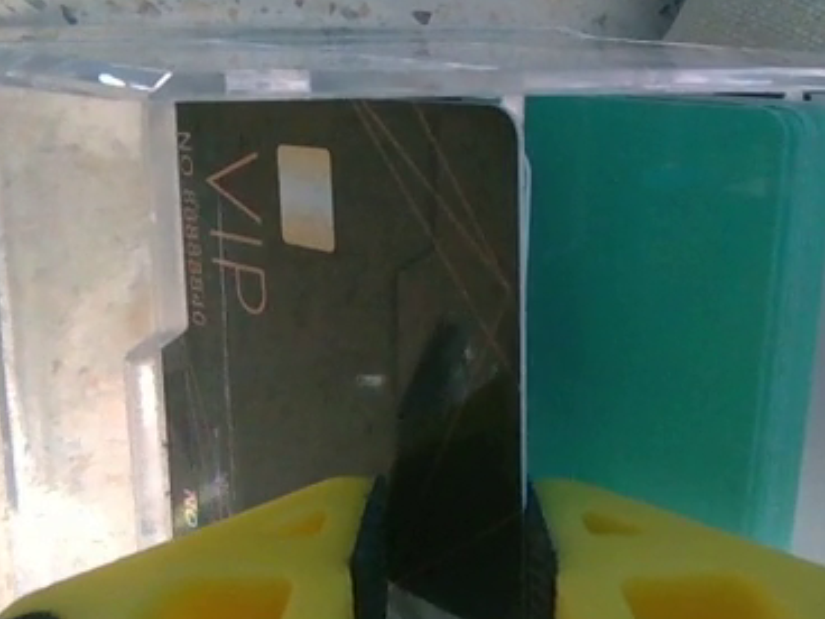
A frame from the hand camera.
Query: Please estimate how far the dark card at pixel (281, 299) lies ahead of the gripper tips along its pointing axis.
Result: 0.007 m.
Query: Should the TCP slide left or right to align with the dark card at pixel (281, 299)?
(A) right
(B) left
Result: (B) left
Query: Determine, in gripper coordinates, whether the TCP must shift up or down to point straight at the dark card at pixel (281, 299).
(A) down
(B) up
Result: (B) up
